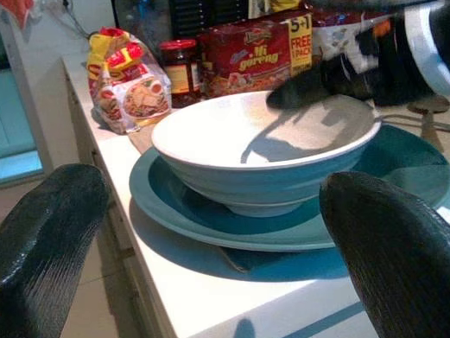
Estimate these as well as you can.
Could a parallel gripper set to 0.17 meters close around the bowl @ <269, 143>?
Yes
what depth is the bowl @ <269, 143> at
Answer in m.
0.316 meters or so.
